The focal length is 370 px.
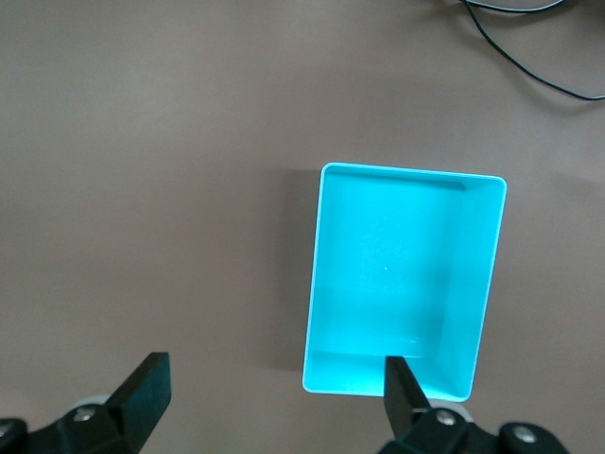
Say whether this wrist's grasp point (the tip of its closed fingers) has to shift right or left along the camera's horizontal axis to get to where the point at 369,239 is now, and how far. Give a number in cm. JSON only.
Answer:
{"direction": "right", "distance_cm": 11.3}

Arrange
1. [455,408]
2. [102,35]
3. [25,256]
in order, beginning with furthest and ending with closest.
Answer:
[455,408], [25,256], [102,35]

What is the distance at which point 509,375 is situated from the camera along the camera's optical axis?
62.4 cm

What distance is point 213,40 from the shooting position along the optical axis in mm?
531

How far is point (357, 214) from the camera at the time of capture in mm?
575

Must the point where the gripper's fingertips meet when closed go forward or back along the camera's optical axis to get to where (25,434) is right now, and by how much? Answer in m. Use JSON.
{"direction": "back", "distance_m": 0.060}

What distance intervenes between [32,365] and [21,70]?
1.546 feet

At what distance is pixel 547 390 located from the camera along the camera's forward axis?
2.066ft

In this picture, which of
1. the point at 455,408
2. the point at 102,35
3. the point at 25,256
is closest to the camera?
the point at 102,35

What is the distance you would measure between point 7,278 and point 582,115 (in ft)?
3.092

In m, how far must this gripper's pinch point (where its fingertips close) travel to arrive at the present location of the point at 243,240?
0.427

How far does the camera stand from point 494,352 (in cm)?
61.6

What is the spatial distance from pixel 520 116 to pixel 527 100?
1.01 inches

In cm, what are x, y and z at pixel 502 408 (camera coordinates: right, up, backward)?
(34.6, -31.4, -63.4)

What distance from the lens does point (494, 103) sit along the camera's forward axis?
0.551m

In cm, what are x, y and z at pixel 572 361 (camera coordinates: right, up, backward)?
(45.9, -22.9, -62.2)

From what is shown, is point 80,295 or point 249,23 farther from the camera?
point 80,295

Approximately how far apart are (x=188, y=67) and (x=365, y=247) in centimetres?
38.1

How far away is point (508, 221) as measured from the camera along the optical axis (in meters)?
0.581

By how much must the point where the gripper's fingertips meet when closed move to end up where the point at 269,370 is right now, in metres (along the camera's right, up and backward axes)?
(-0.048, -0.180, -0.453)

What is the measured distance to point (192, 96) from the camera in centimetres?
54.3

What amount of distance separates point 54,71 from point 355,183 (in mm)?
478

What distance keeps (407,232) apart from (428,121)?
0.172 metres

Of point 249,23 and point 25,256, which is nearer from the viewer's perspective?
point 249,23

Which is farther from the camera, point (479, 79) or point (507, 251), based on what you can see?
point (507, 251)

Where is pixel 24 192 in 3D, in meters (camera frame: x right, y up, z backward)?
(-0.436, 0.056, -0.563)

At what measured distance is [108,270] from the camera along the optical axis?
585mm
